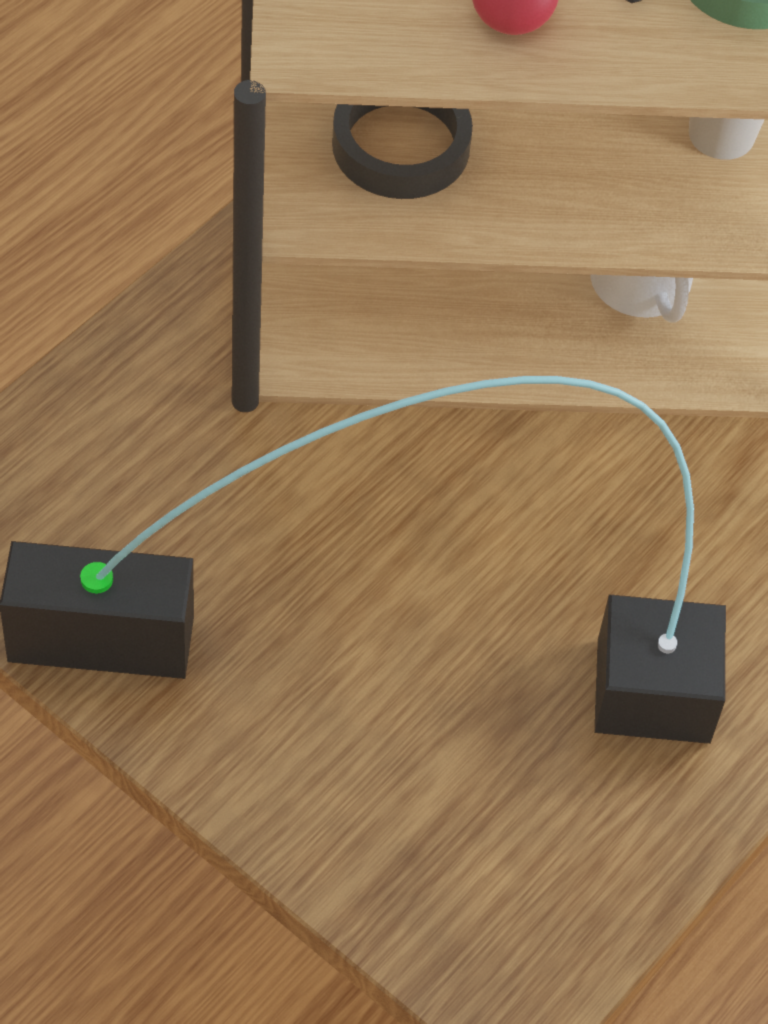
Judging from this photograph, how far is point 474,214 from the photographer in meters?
1.775

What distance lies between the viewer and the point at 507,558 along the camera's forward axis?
5.993 ft

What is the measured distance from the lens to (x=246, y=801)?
1711 mm

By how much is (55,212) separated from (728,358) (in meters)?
1.123

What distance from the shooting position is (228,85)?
9.674 feet

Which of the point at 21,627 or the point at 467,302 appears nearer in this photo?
the point at 21,627

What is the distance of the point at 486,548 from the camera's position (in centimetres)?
183.0

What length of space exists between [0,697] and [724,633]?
986mm

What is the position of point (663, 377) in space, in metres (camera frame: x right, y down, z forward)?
(0.209, -0.101, 1.912)

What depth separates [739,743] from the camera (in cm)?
175.5

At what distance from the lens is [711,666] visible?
1712mm

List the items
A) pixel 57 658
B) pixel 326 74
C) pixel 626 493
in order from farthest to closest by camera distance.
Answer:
pixel 626 493 > pixel 57 658 > pixel 326 74

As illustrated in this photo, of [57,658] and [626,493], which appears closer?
[57,658]

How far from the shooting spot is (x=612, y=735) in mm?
1753

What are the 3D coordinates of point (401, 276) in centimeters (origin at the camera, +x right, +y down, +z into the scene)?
(1.3, -18.0, 195.1)

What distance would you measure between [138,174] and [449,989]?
1439mm

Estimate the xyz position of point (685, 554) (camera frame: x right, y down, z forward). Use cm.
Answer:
(20.1, 2.8, 170.2)

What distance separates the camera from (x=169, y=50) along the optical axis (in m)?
2.973

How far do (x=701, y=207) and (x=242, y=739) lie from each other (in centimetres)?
49.0

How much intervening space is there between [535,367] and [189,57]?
1.188 metres

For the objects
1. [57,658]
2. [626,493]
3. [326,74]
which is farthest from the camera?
[626,493]

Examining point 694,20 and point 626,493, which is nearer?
point 694,20

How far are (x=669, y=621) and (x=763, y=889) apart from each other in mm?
776
